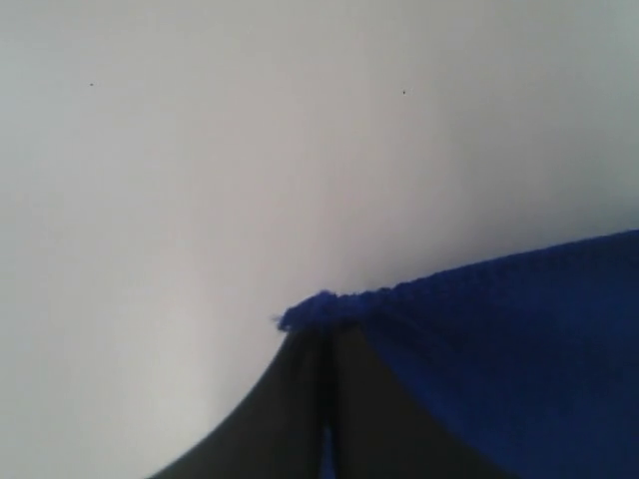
[request] Judging from the image, how far is point 176,162 from point 159,364?
A: 14.6 centimetres B: 3.9 centimetres C: 7.6 centimetres
[reply] C
[request] the camera and point 440,256 more than 8 centimetres apart?
A: No B: Yes
[reply] B
[request] Is point 159,364 out past 8.3 centimetres from the camera?
A: No B: Yes
[reply] B
[request] camera to point 433,205 distance pls
A: 8.6 centimetres B: 18.0 centimetres
[reply] B
